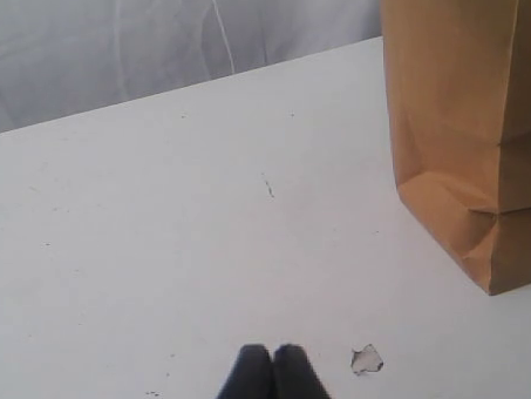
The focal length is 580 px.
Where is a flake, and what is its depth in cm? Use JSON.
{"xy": [366, 359], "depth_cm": 38.4}
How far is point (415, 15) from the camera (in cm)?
34.0
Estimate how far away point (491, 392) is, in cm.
35.1
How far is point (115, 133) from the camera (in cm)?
69.1
